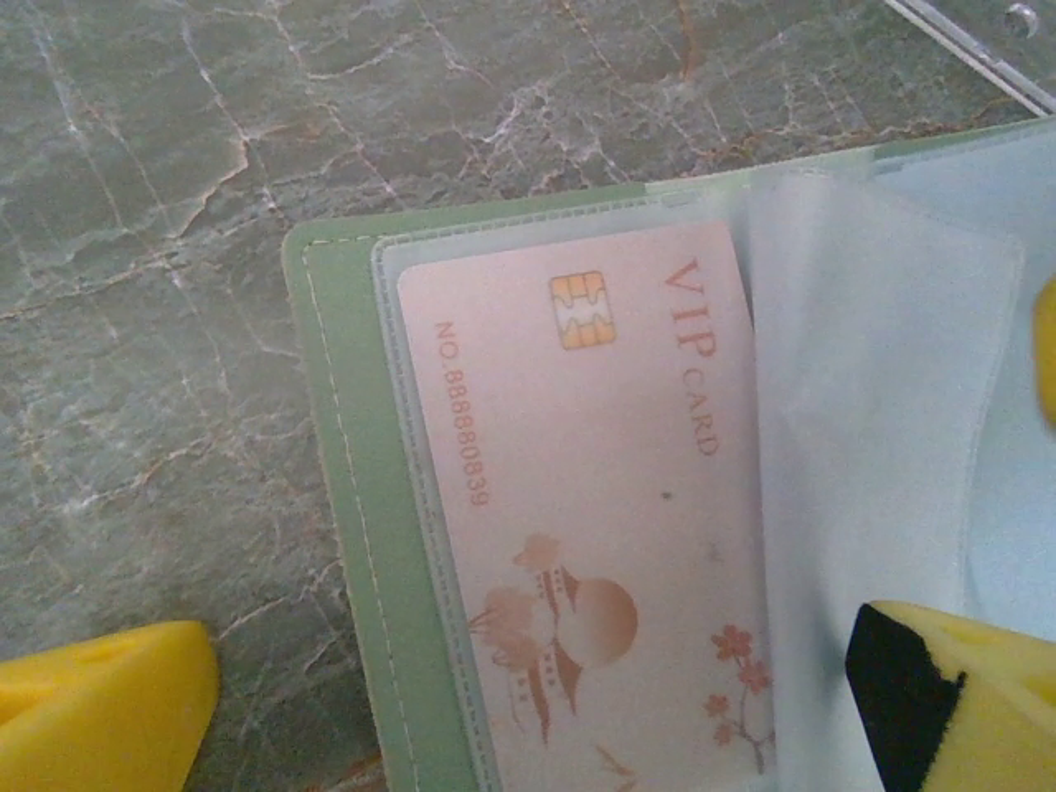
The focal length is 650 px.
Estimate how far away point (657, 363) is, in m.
0.10
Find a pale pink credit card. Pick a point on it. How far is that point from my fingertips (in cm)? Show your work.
Where the fingertips would meet: pixel (528, 637), depth: about 9.4 cm
Pale pink credit card: pixel (578, 528), depth: about 9.6 cm
Ahead = object depth - fingertip depth = 9.6 - 9.4 = 0.2 cm
Right of the fingertips: about 0.7 cm
Down from the fingertips: about -1.5 cm
Straight-line distance = sqrt(ahead^2 + right^2 + down^2) = sqrt(0.2^2 + 0.7^2 + (-1.5)^2) = 1.7 cm
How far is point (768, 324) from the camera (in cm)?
10.5
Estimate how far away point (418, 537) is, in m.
0.09
